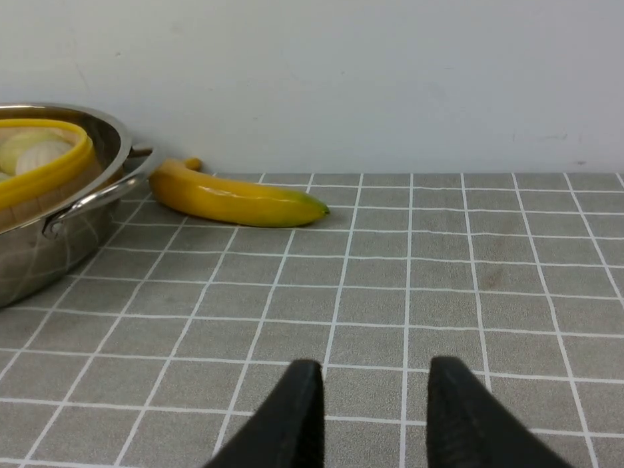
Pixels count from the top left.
| the spot at pixel [472, 150] camera distance | 0.575 m. |
| the spot at pixel [335, 199] camera range | 0.556 m. |
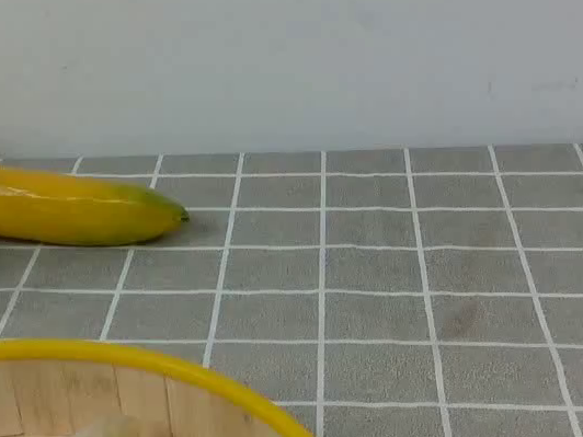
| the spot at pixel [89, 403] camera distance | 0.353 m. |
| the spot at pixel [259, 129] camera range | 0.603 m. |
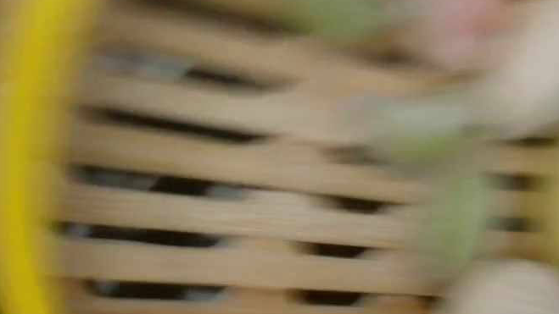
| the spot at pixel [494, 217] camera distance | 0.228 m. |
| the spot at pixel [534, 311] camera range | 0.223 m. |
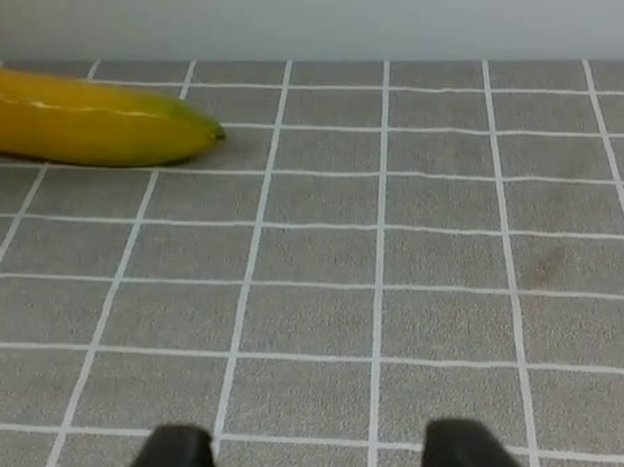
| the spot at pixel [340, 384] camera distance | 0.385 m. |
| the spot at pixel [26, 156] camera range | 0.518 m. |
